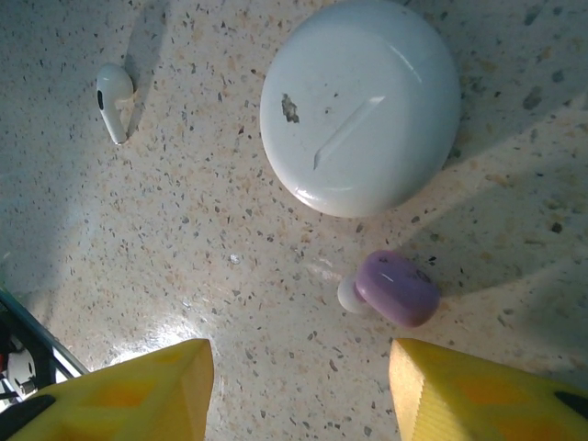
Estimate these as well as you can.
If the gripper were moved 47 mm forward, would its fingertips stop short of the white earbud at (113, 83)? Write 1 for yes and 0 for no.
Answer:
1
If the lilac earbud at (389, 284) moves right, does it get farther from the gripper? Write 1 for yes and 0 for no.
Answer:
1
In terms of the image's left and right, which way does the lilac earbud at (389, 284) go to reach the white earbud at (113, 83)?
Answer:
Left
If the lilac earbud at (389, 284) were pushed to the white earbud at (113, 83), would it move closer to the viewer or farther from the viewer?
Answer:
Farther
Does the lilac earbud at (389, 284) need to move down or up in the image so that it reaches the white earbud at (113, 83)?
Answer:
Up
